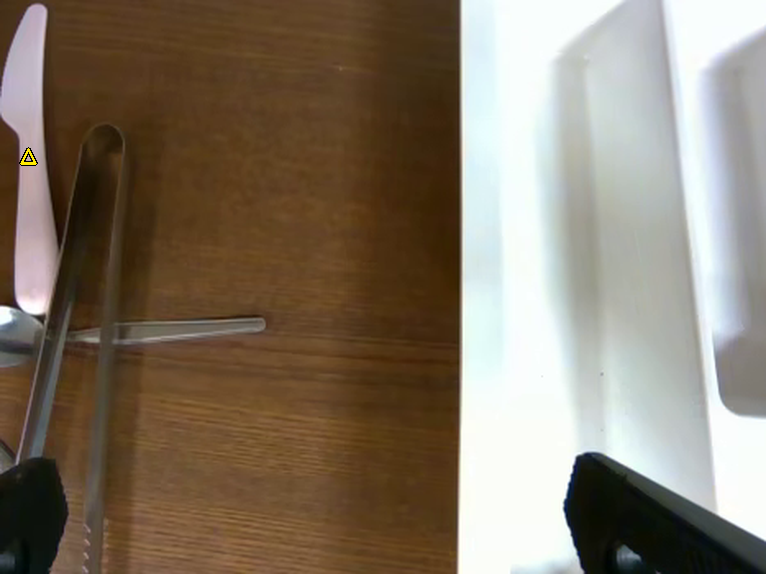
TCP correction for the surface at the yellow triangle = Left: 14.6 cm, then up: 1.8 cm.
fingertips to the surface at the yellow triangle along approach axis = 19.8 cm.
